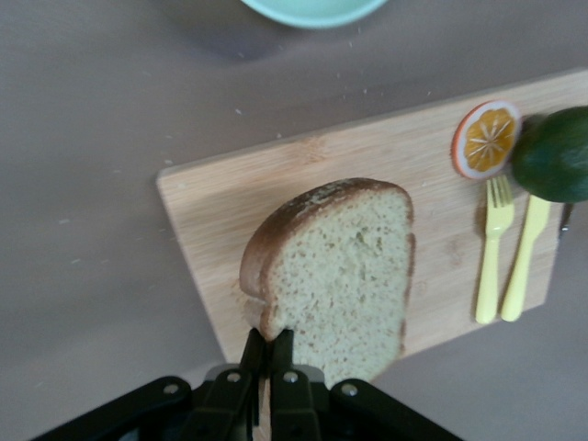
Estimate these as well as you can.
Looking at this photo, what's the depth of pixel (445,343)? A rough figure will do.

377 millimeters

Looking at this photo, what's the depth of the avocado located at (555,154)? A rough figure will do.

234 millimeters

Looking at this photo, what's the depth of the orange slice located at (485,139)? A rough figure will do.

259 millimeters

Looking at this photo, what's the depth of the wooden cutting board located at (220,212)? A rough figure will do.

234 millimeters

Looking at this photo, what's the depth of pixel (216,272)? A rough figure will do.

253 millimeters

